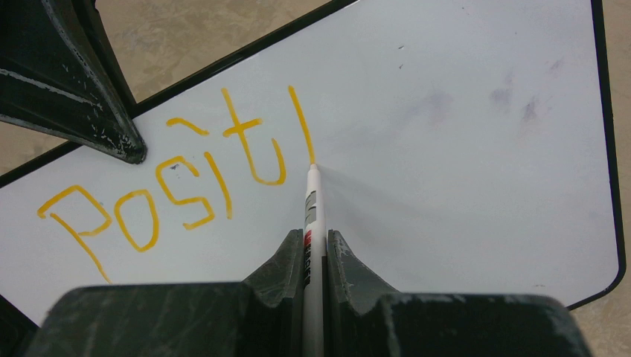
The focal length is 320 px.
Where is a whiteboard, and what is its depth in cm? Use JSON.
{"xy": [448, 89], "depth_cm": 18.9}
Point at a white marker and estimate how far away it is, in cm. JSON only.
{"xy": [314, 208], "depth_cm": 15.6}
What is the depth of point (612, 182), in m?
0.222
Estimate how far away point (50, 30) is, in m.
0.141
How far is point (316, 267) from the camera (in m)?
0.097
